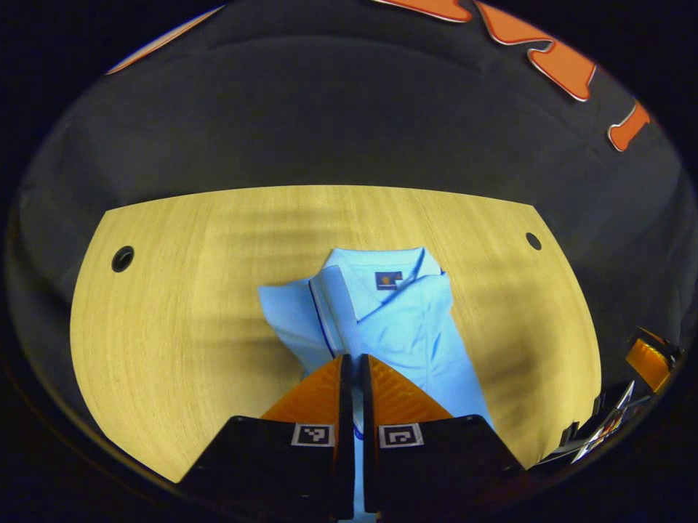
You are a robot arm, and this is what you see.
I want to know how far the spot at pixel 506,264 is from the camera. 37.3 centimetres.
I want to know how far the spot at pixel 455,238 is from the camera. 39.1 centimetres.
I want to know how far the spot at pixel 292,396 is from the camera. 9.2 centimetres.
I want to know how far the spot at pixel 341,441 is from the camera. 5.8 centimetres.
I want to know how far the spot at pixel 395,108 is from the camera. 24.5 centimetres.
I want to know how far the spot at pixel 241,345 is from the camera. 24.4 centimetres.
